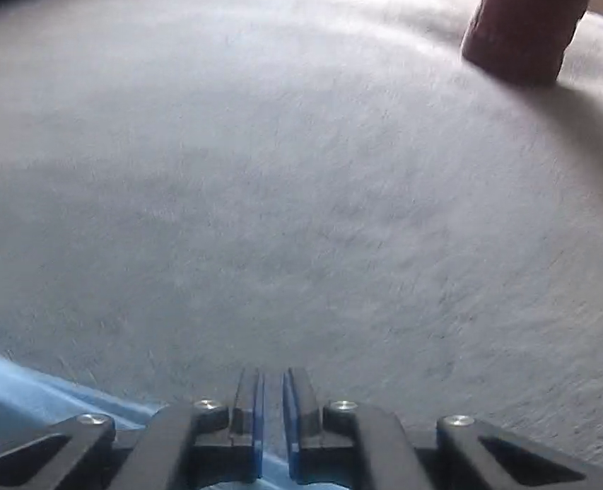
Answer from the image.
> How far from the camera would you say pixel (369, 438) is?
8.9 centimetres
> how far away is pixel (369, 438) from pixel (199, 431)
3.3 centimetres
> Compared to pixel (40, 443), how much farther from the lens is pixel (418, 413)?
7.5 centimetres
